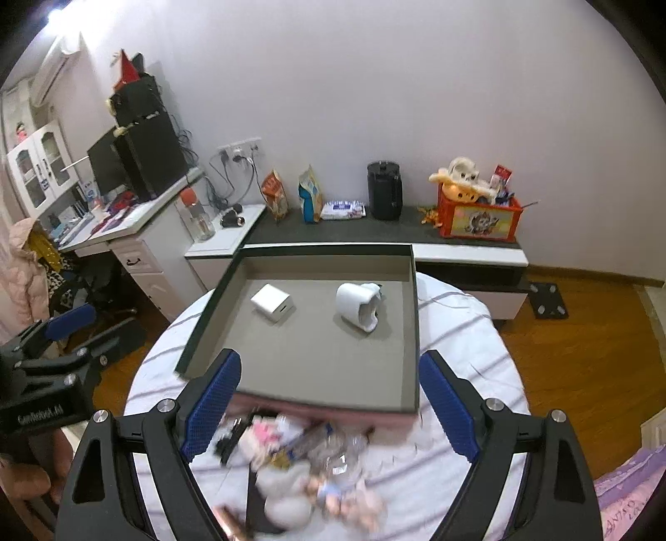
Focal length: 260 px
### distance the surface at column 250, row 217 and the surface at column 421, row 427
Approx. 46.3 inches.

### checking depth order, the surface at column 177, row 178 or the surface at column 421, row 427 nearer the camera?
The surface at column 421, row 427.

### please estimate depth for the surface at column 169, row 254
Approx. 39.2 inches.

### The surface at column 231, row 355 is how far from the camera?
Approx. 4.1 inches.

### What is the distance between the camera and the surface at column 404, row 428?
Approx. 9.4 inches.

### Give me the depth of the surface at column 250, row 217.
Approx. 46.9 inches.

